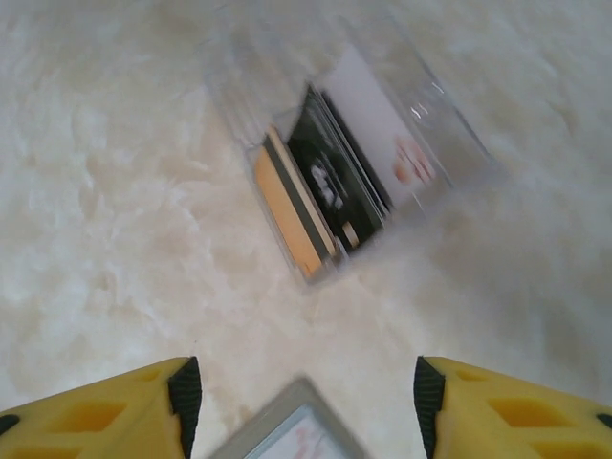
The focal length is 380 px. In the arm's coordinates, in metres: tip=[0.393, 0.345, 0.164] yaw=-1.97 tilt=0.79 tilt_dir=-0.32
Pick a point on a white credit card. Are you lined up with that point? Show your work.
White credit card: at (398, 162)
Spot straight below the gripper: (325, 368)
Error right in the picture ≈ 0.039 m
Error up in the picture ≈ 0.095 m
Picture right, in the arm's axes = (cos(yaw), sin(yaw)) = (cos(-1.97), sin(-1.97)) = (-0.389, -0.921)
Picture up, in the arm's axes = (-sin(yaw), cos(yaw)) = (0.921, -0.389)
Move = error right × picture right + error up × picture up = 0.039 × (-0.389, -0.921) + 0.095 × (0.921, -0.389) = (0.072, -0.073) m
Goal = tip + move = (0.393, 0.345) + (0.072, -0.073) = (0.465, 0.272) m
Distance to move = √(0.072² + (-0.073)²) = 0.103 m
Lined up (within 0.02 m)? 0.103 ≥ 0.02, so no
